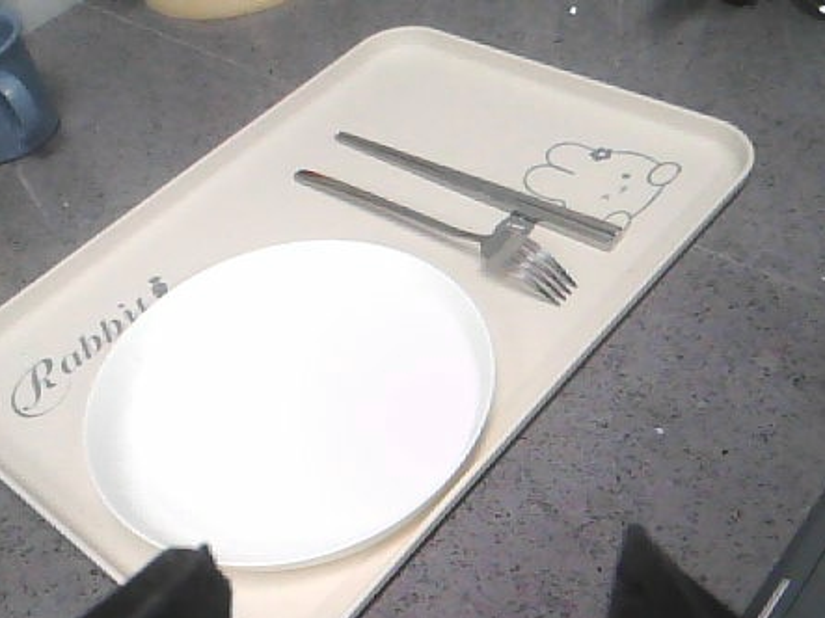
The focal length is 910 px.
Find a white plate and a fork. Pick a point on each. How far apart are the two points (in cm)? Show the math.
White plate: pixel (297, 399), depth ≈ 41.8 cm
Fork: pixel (513, 255), depth ≈ 44.9 cm
Difference in the image plane ≈ 12.4 cm
Depth difference = 44.9 - 41.8 = 3.1 cm
Straight-line distance = √(difference in the image plane² + depth difference²) = √(12.4² + 3.1²) = 12.8 cm
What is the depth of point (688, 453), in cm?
37.8
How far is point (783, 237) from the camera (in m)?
0.45
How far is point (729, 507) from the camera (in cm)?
36.0
